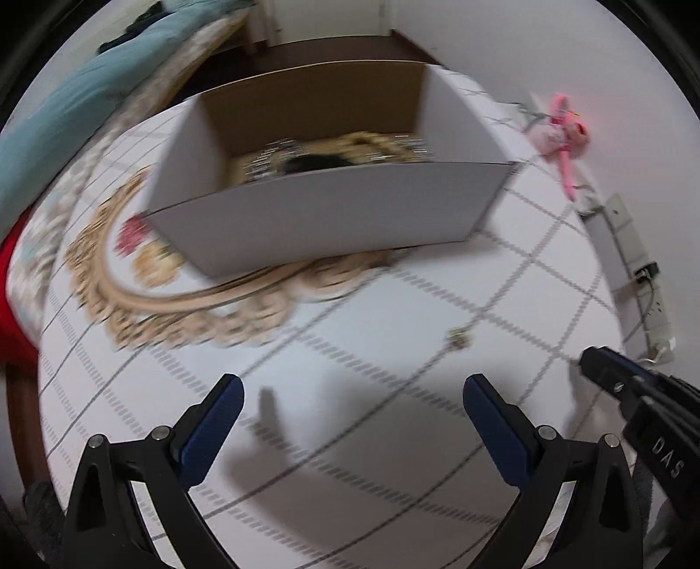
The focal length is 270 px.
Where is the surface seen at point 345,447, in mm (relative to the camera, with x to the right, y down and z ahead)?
(-3, 78, 124)

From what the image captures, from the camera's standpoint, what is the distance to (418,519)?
10.8cm

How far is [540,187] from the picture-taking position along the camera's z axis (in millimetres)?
183

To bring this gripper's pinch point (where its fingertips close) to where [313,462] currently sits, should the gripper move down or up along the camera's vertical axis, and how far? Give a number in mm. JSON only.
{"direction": "down", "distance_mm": 52}

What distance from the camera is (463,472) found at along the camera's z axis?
117 millimetres

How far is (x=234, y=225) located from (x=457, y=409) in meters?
0.148

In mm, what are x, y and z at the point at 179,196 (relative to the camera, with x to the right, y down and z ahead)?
(-99, -58, 124)

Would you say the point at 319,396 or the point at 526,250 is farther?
the point at 526,250

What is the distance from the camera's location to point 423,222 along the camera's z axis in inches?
5.44

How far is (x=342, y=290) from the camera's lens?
15.2 cm

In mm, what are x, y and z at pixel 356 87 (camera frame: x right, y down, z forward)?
(3, -153, 152)

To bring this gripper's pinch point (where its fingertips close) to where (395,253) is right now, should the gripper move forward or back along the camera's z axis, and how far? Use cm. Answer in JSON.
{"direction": "forward", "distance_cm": 3.0}

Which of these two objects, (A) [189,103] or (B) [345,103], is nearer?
(A) [189,103]

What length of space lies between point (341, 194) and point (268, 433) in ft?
0.408

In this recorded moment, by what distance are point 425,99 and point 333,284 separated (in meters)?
0.157

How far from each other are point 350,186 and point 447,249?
8.6 cm

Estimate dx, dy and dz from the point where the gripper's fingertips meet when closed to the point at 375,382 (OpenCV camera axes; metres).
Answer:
(0.012, 0.010, 0.005)

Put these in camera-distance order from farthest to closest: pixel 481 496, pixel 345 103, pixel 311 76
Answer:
pixel 345 103
pixel 311 76
pixel 481 496

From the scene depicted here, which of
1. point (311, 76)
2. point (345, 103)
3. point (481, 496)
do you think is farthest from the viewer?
point (345, 103)

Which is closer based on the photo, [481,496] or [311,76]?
[481,496]

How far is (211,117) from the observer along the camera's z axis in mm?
148

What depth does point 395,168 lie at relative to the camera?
0.097 meters

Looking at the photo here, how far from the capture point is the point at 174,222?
3.96 inches

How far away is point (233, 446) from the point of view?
122mm

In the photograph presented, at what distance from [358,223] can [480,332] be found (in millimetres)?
92

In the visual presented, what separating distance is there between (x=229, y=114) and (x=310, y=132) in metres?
0.068

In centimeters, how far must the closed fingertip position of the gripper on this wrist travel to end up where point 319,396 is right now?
2.4
